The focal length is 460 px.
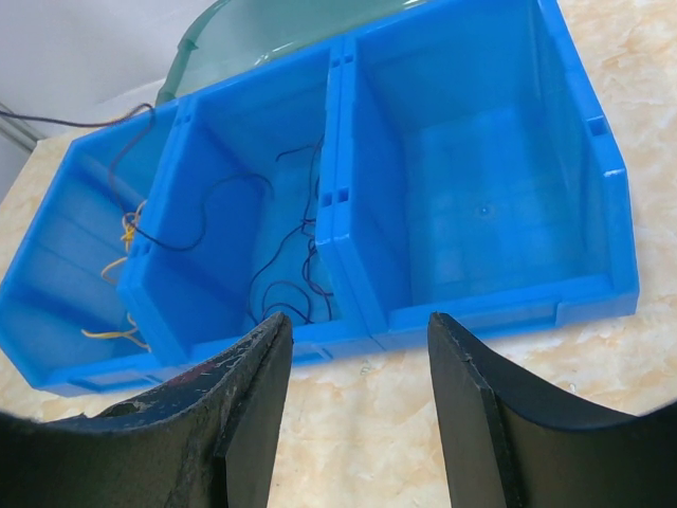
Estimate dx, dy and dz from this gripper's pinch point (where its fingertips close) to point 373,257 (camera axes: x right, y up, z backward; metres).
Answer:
(0.015, 0.019, -0.134)

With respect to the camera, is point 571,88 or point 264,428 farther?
point 571,88

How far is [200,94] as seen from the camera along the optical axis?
415 millimetres

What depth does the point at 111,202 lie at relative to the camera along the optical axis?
0.498 meters

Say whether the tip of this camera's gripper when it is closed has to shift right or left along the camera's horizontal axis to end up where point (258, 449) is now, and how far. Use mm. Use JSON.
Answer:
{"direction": "left", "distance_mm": 26}

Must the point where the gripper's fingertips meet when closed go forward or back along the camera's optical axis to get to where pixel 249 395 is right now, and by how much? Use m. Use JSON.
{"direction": "back", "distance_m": 0.054}

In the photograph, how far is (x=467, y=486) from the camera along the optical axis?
0.095 m

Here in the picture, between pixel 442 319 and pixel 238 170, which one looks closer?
pixel 442 319

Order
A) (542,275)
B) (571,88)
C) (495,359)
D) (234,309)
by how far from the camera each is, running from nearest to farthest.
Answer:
1. (495,359)
2. (571,88)
3. (542,275)
4. (234,309)

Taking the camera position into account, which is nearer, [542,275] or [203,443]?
[203,443]

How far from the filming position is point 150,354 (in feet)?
1.167

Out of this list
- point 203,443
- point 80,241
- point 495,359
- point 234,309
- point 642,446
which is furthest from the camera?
point 80,241

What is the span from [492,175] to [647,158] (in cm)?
11.3

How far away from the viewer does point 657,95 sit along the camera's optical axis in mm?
341

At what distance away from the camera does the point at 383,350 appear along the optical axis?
30.6 centimetres

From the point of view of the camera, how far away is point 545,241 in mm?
319

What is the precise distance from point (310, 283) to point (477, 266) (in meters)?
0.141

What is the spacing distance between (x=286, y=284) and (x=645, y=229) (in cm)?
28.0

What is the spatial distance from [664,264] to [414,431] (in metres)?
0.195

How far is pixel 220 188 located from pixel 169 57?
0.394 meters

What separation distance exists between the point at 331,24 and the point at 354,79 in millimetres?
310

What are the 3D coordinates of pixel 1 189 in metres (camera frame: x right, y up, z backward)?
(-0.567, 0.108, -0.811)

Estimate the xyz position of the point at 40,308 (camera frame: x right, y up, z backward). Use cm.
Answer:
(-25.3, -4.7, -40.6)

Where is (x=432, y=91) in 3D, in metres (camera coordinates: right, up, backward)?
(0.082, 0.141, -0.393)

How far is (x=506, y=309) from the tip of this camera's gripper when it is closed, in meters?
0.138

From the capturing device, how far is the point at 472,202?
14.37 inches

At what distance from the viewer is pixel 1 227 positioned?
2.344 feet
